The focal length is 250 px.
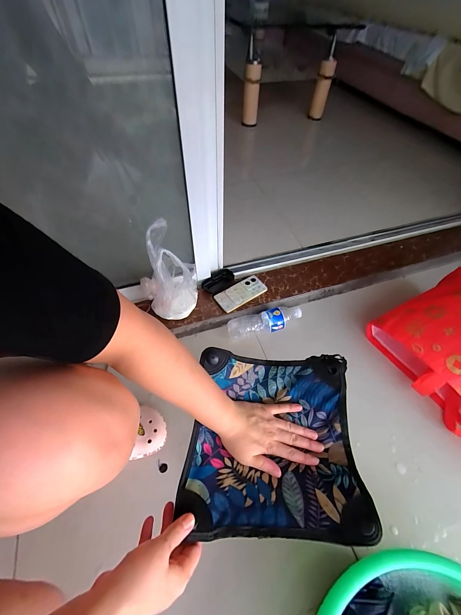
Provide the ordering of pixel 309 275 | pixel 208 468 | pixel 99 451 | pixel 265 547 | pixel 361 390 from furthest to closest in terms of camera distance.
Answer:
pixel 309 275 > pixel 361 390 > pixel 265 547 > pixel 208 468 > pixel 99 451

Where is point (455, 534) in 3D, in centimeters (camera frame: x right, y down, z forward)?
(45.0, 45.2, 50.2)

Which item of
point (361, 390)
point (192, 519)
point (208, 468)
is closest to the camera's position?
point (192, 519)

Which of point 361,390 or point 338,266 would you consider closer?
point 361,390

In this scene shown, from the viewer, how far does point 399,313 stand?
2.268 ft

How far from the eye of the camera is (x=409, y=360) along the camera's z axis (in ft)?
2.231

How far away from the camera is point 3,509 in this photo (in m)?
0.179

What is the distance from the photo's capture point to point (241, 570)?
495mm

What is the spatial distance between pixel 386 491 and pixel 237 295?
1.908ft

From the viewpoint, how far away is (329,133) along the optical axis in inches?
59.54

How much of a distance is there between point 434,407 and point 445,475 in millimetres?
143

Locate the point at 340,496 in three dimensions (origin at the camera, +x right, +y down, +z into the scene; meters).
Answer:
(0.161, 0.277, 0.368)

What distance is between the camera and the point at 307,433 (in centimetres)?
44.0

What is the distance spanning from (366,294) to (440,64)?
1.350 meters

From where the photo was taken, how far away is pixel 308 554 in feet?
1.650

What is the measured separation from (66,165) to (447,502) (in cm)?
99.5

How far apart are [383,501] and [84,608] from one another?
559 mm

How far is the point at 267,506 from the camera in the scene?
36.1 centimetres

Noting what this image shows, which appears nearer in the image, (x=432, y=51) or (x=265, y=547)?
(x=265, y=547)

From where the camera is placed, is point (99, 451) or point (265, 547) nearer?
point (99, 451)

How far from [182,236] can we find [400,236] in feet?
2.803

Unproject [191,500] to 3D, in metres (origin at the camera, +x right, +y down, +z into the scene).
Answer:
(-0.055, 0.269, 0.352)

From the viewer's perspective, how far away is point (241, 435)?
16.13 inches
